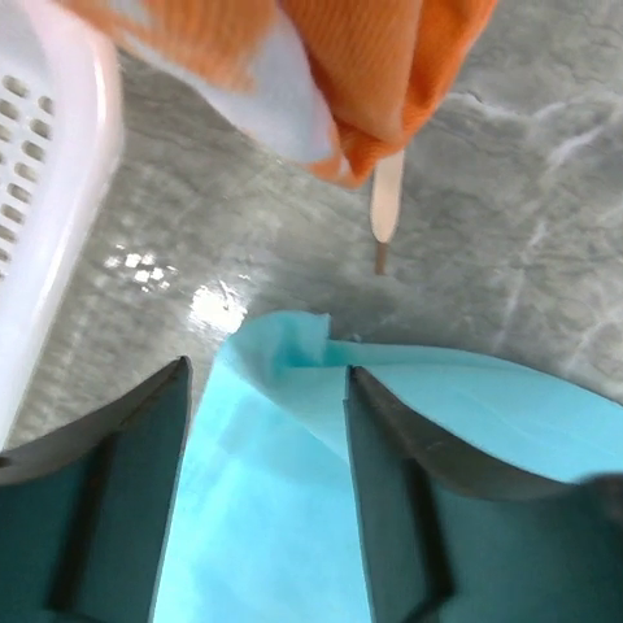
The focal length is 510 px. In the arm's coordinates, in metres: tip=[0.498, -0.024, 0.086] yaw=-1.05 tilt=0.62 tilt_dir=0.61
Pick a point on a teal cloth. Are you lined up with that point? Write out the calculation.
Teal cloth: pixel (261, 550)
Going straight down, the gripper lands at: (285, 316)
Offset right in the picture ≈ -0.012 m
Offset up in the picture ≈ -0.126 m
Picture right, in the arm's axes = (cos(yaw), sin(yaw)) = (cos(-1.05), sin(-1.05)) = (0.498, -0.867)
Picture up, in the arm's axes = (-sin(yaw), cos(yaw)) = (0.867, 0.498)
Move = offset right * picture right + offset up * picture up = -0.012 * (0.498, -0.867) + (-0.126) * (0.867, 0.498) = (-0.115, -0.052) m
Target = tip + move = (0.498, -0.024) + (-0.115, -0.052) = (0.383, -0.076) m
Distance to move = sqrt((-0.115)^2 + (-0.052)^2) = 0.126 m
Lined up (within 0.02 m)? 0.126 >= 0.02, so no
